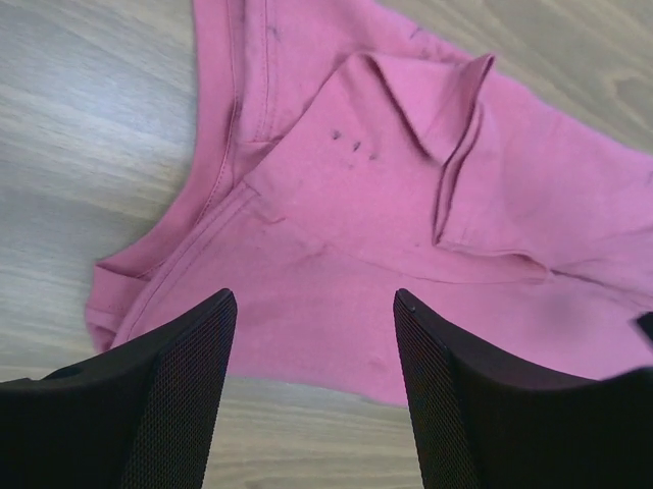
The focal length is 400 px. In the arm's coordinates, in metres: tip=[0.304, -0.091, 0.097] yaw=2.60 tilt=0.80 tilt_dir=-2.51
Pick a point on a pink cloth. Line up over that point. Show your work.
Pink cloth: pixel (370, 163)
Where the gripper would land: (262, 255)
Error right in the picture ≈ 0.067 m
Error up in the picture ≈ 0.052 m
Picture right, in the arm's axes = (cos(yaw), sin(yaw)) = (cos(2.60), sin(2.60)) = (-0.857, 0.516)
Picture up, in the arm's axes = (-sin(yaw), cos(yaw)) = (-0.516, -0.857)
Move = error right × picture right + error up × picture up = 0.067 × (-0.857, 0.516) + 0.052 × (-0.516, -0.857) = (-0.084, -0.010) m
Goal = tip + move = (0.304, -0.091) + (-0.084, -0.010) = (0.220, -0.101) m
Length of the move = √((-0.084)² + (-0.010)²) = 0.085 m
Lined up to begin with (within 0.02 m)? 0.085 ≥ 0.02, so no
